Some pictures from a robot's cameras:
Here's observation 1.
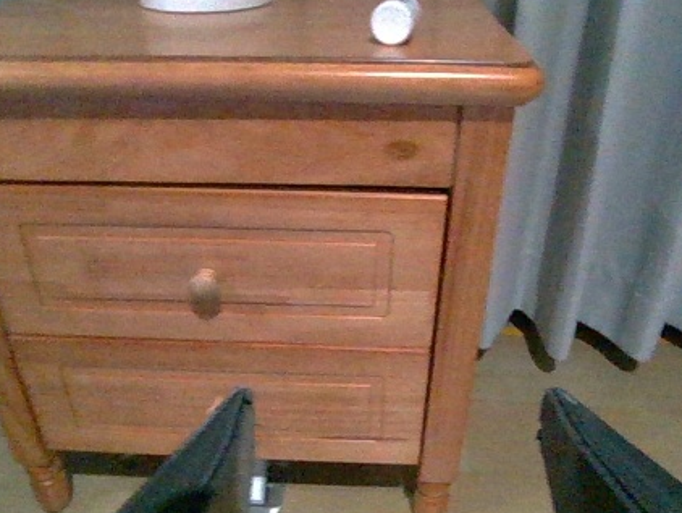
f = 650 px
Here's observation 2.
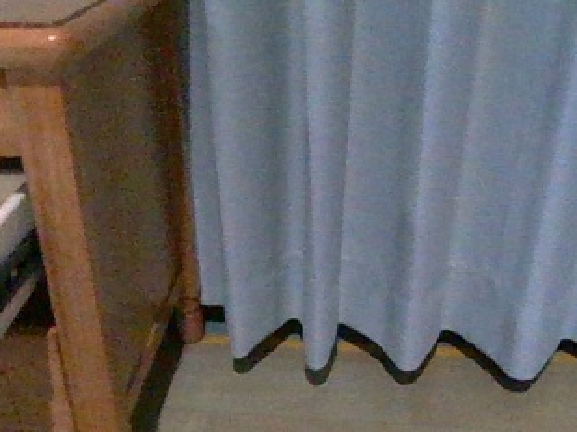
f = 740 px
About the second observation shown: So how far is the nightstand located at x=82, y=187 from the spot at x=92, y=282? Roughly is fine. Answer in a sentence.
Going straight from the nightstand located at x=82, y=187 to the spot at x=92, y=282 covers 7 cm.
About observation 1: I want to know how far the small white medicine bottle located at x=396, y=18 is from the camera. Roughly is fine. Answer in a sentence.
The distance from the camera to the small white medicine bottle located at x=396, y=18 comes out to 46 cm.
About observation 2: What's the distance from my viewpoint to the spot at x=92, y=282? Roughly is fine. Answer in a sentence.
The z-distance from the camera to the spot at x=92, y=282 is 58 cm.
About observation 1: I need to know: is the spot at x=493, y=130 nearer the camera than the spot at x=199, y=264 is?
Yep
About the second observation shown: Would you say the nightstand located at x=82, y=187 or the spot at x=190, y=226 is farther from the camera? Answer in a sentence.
Of the nightstand located at x=82, y=187 and the spot at x=190, y=226, the camera is farther from the spot at x=190, y=226.
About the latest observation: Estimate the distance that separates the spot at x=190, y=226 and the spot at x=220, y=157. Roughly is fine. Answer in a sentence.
The Euclidean distance from the spot at x=190, y=226 to the spot at x=220, y=157 measures 12 cm.
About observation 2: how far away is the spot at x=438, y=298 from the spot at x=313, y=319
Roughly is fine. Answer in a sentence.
The distance of the spot at x=313, y=319 from the spot at x=438, y=298 is about 16 cm.
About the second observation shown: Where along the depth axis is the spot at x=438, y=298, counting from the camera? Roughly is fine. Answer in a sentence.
The camera is separated from the spot at x=438, y=298 by 94 cm.
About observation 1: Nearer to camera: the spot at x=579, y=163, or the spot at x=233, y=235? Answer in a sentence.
The spot at x=579, y=163 and the spot at x=233, y=235 differ in depth, and the closer of them is the spot at x=233, y=235.
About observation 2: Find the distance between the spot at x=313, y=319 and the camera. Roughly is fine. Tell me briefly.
The spot at x=313, y=319 is at a depth of 96 cm.
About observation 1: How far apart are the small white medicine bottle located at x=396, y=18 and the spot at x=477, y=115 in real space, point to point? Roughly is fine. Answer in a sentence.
The small white medicine bottle located at x=396, y=18 and the spot at x=477, y=115 sit about 9 cm from each other.
